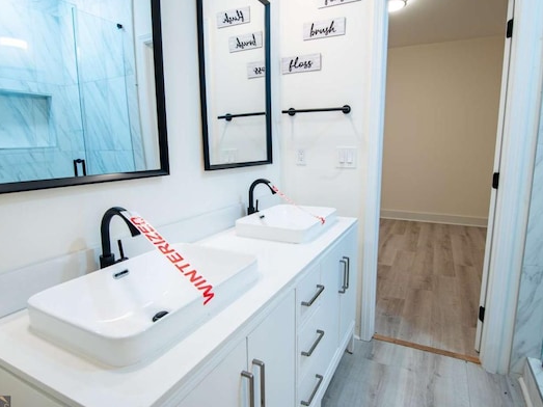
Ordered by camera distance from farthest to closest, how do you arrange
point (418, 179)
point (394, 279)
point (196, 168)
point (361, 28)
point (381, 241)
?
point (418, 179), point (381, 241), point (394, 279), point (361, 28), point (196, 168)

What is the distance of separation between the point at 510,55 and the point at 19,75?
2.05 metres

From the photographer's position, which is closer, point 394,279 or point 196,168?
point 196,168

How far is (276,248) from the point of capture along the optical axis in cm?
132

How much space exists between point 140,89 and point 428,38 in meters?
4.23

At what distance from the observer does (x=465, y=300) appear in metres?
2.54

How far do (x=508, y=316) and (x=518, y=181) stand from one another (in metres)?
0.73

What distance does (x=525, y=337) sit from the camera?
1709 mm

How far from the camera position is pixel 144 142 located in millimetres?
1190

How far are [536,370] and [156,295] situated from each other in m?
1.87

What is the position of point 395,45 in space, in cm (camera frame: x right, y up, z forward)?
(172, 220, 443)

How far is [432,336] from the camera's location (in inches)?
82.6

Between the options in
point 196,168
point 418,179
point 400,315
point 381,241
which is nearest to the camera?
point 196,168

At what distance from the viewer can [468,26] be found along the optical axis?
361cm

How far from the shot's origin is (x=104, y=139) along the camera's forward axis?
1.07m

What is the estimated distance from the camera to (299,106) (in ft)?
6.70

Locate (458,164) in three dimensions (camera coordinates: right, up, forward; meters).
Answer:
(2.59, 0.54, 4.42)

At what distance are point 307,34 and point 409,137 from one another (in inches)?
129

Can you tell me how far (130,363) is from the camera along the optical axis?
63 cm

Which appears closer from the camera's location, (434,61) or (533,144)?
(533,144)

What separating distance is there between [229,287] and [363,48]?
157 cm

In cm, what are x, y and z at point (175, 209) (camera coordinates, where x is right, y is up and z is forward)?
(-39, -2, 133)

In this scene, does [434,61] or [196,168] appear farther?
[434,61]
